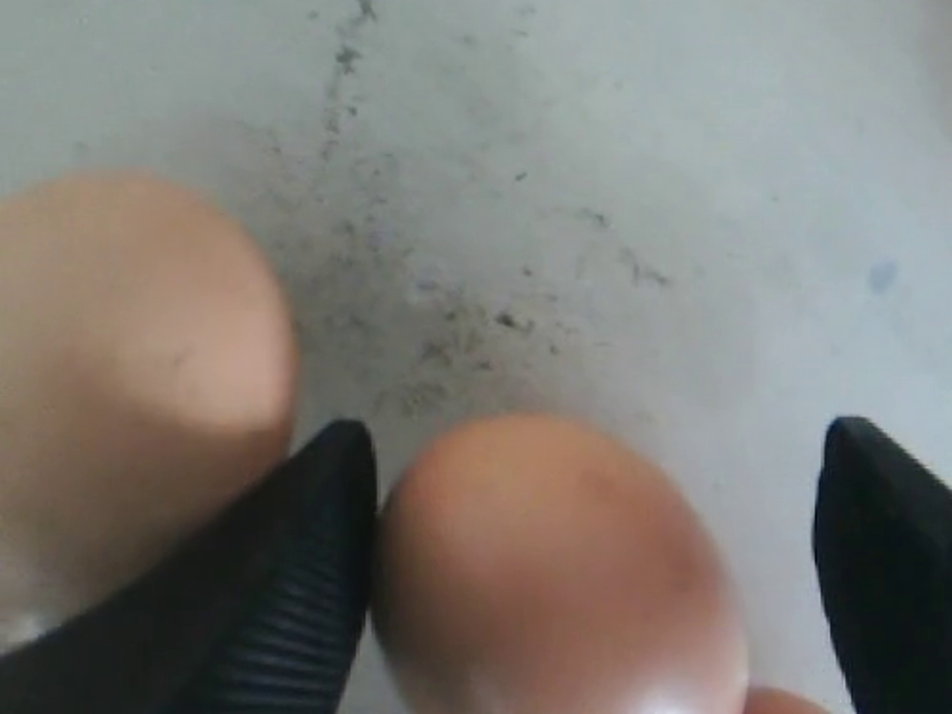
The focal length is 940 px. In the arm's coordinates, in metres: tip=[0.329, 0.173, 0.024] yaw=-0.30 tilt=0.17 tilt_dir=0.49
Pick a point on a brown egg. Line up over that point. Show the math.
Brown egg: pixel (556, 595)
Where the gripper would land: (601, 486)
Gap right in the image: about -0.008 m
Gap up in the image: about 0.002 m
Image right, in the arm's axes = (cos(yaw), sin(yaw)) = (cos(-0.30), sin(-0.30)) = (0.955, -0.296)
Image up, in the arm's axes = (-sin(yaw), cos(yaw)) = (0.296, 0.955)
Move = gap right * image right + gap up * image up = -0.008 * (0.955, -0.296) + 0.002 * (0.296, 0.955) = (-0.007, 0.004) m
New position = tip + move = (0.329, 0.173) + (-0.007, 0.004) = (0.322, 0.177) m
Distance to move = sqrt((-0.007)^2 + 0.004^2) = 0.008 m
Already lined up (within 0.02 m)? 0.008 < 0.02, so yes
